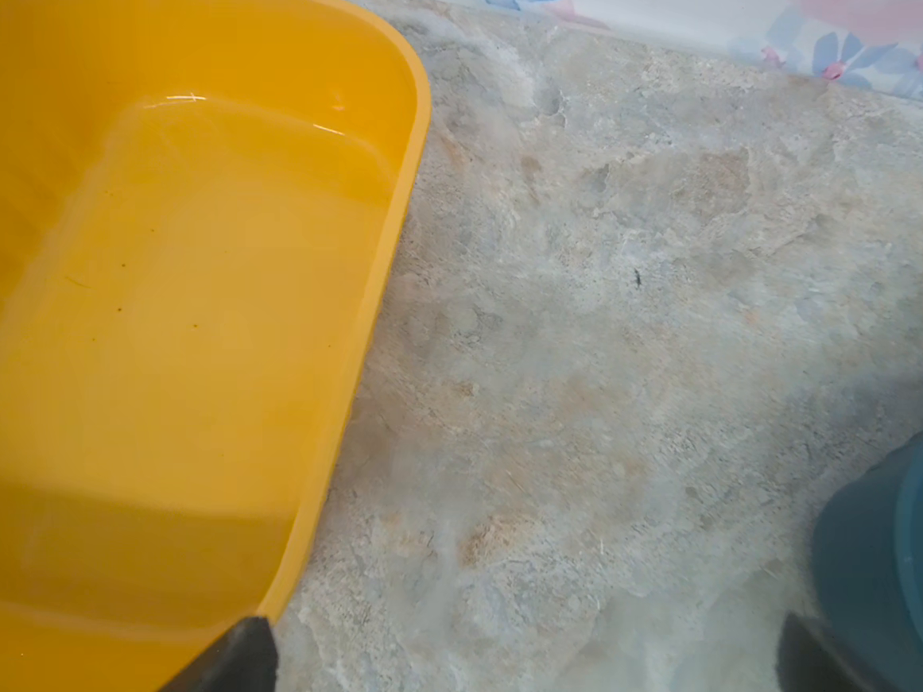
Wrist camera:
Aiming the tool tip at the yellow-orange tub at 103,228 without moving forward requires 18.0 cm to the left and 2.5 cm up.
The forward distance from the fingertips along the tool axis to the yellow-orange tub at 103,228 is 16.7 cm.
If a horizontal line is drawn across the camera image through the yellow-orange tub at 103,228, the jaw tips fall below it.
